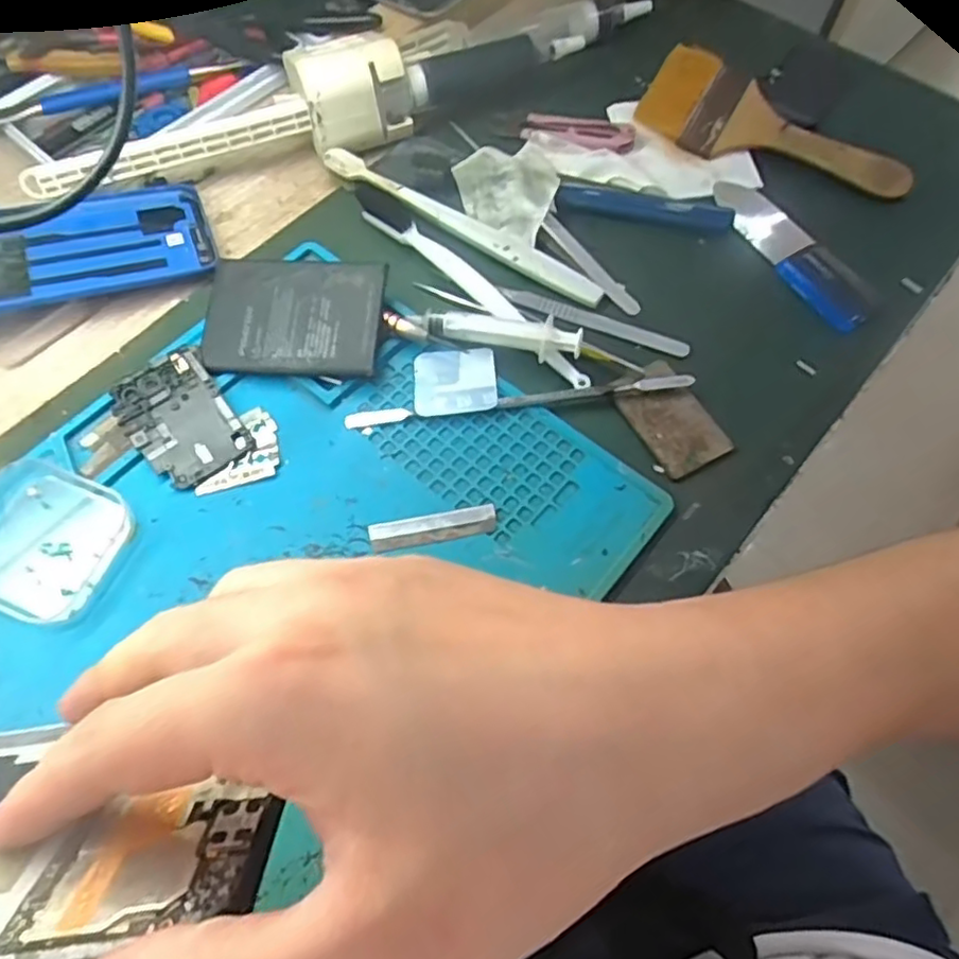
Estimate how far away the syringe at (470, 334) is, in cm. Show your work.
Opposite edges: (388, 327), (582, 343)
Real size across the line of sight ≈ 10.0 cm
Size in pixels = √((582 − 388)² + (343 − 327)²) = 195 px
Focal length ≈ 690 px
Depth = focal length × real size ÷ size in pixels = 690 × 10.0 ÷ 195 = 35.4 cm
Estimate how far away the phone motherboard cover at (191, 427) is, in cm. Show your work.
Opposite edges: (145, 368), (212, 476)
Real size across the line of sight ≈ 6.2 cm
Size in pixels = √((212 − 145)² + (476 − 368)²) = 127 px
Depth = focal length × real size ÷ size in pixels = 690 × 6.2 ÷ 127 = 33.7 cm
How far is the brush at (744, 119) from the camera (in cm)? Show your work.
Opposite edges: (664, 60), (900, 198)
Real size across the line of sight ≈ 16.8 cm
Size in pixels = √((900 − 664)² + (198 − 60)²) = 273 px
Depth = focal length × real size ÷ size in pixels = 690 × 16.8 ÷ 273 = 42.5 cm
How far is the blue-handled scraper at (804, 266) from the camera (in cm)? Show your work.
Opposite edges: (717, 182), (865, 321)
Real size across the line of sight ≈ 11.6 cm
Size in pixels = √((865 − 717)² + (321 − 182)²) = 203 px
Depth = focal length × real size ÷ size in pixels = 690 × 11.6 ÷ 203 = 39.4 cm
